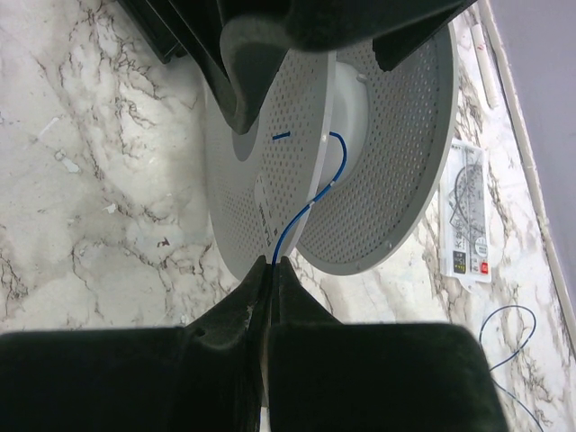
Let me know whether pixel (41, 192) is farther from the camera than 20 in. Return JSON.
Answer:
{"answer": false}
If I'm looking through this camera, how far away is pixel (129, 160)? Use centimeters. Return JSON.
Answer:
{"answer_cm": 27.6}
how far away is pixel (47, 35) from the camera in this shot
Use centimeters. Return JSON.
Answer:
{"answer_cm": 26.6}
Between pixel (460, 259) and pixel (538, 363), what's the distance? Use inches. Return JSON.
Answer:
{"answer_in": 7.2}
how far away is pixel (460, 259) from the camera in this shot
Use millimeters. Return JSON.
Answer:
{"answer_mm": 409}
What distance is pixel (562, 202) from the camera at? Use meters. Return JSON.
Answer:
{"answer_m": 0.504}
